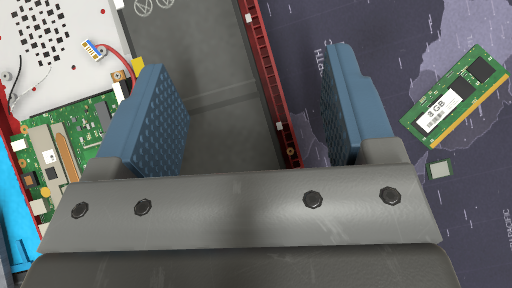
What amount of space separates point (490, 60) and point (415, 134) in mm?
65

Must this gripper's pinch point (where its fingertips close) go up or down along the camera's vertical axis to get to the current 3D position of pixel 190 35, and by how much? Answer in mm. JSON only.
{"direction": "up", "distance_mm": 43}

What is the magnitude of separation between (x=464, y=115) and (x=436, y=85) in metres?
0.028

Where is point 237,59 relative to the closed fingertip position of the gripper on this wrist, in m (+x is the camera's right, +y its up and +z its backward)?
(-0.008, 0.027, -0.043)

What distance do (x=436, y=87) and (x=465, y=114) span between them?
0.026 m

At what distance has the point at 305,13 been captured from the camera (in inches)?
7.08

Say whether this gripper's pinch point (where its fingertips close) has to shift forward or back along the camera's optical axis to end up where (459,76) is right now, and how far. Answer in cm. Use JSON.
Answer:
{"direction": "forward", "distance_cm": 4.4}

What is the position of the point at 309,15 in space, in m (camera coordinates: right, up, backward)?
(0.037, 0.088, -0.180)

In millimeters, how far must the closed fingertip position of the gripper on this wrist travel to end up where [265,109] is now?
46

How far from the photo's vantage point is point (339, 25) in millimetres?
178

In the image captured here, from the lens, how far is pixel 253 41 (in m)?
0.175

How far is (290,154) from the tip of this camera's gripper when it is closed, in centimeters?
6.5

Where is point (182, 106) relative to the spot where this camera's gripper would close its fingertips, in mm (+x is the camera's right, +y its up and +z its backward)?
(-34, -9, -7)

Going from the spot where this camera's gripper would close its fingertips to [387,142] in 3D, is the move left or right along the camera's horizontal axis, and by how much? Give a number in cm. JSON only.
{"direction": "right", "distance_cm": 4.2}

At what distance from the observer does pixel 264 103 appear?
17.3 centimetres

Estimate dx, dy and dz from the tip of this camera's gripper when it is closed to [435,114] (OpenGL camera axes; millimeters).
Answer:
(124, -8, -48)

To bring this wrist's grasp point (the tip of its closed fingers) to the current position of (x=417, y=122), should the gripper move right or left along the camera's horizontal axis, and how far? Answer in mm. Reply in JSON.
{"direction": "right", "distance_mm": 113}

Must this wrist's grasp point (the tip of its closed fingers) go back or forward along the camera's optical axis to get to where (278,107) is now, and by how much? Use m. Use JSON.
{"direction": "forward", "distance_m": 0.050}

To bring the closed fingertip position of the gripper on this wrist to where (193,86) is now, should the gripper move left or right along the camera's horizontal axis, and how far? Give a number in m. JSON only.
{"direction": "left", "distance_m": 0.038}

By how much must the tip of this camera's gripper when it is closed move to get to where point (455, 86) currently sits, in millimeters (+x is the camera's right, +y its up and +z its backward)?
(135, 10, -45)
